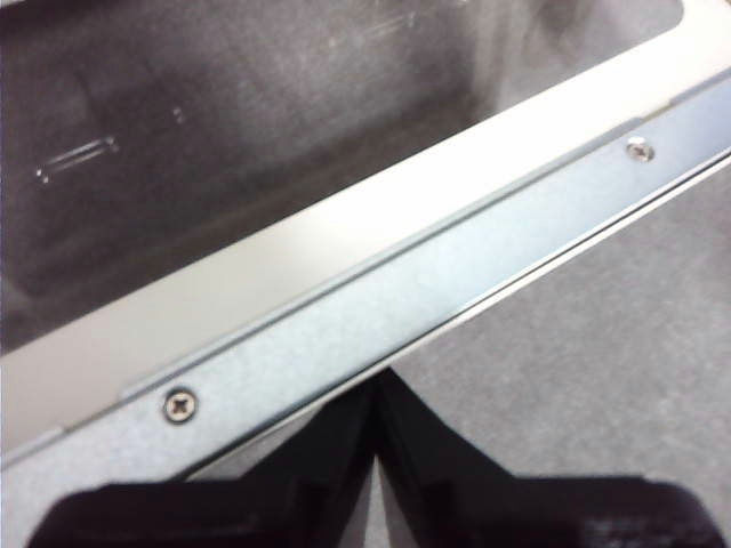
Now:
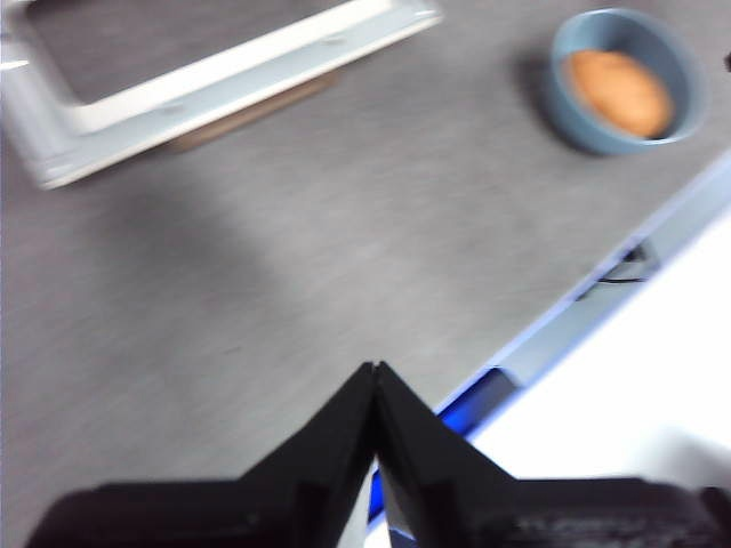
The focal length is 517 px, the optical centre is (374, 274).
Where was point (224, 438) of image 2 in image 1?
out of view
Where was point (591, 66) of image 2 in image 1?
out of view
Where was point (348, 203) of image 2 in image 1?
hidden
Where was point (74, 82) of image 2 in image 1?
[19, 254]
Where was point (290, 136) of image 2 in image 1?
[441, 367]
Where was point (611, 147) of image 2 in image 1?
out of view
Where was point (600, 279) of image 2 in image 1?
out of view
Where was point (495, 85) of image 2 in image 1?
out of view
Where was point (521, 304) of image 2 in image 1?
out of view
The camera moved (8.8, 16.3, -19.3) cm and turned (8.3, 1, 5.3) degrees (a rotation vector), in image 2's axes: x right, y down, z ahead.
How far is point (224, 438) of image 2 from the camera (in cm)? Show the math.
In image 1: out of view, so can't triangulate
Estimated depth ≈ 31.7 cm
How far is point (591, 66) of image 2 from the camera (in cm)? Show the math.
In image 1: out of view, so can't triangulate
Estimated depth ≈ 40.9 cm
